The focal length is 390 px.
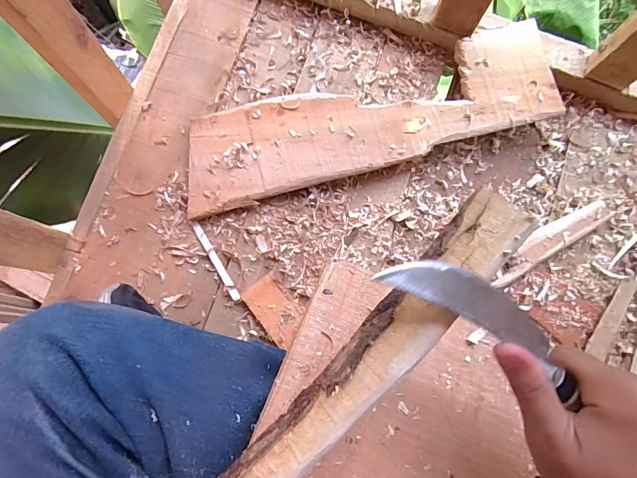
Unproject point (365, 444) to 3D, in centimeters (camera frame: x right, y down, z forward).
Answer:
(3.2, 14.2, 26.8)

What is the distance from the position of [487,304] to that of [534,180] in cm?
37.0

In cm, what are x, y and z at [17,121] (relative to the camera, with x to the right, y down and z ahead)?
(-47.1, -18.3, 60.6)

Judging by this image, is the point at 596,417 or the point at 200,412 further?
the point at 200,412

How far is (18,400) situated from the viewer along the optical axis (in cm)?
21.7

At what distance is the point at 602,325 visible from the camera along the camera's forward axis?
44.7cm

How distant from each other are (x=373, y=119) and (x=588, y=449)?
38.2 cm

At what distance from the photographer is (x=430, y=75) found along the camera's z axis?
51.3 centimetres

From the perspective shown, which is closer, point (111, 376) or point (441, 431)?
point (111, 376)

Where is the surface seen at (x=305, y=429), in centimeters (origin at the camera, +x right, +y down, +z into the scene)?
(-0.7, 10.2, 20.8)

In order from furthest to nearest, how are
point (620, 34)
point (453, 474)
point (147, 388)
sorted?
1. point (620, 34)
2. point (453, 474)
3. point (147, 388)

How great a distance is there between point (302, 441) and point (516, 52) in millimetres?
497

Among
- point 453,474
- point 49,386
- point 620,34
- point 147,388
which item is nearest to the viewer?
point 49,386

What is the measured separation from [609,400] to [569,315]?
317 mm

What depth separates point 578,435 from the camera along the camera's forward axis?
186mm

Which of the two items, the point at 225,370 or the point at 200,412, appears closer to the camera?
the point at 200,412

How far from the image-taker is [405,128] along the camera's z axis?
0.467 m

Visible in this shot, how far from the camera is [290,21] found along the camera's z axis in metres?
0.520

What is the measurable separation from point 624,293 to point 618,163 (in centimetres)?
17.2

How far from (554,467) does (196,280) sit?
0.387 metres

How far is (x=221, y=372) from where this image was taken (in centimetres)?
28.9

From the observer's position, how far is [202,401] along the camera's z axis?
26.6cm

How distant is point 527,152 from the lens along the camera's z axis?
0.506m
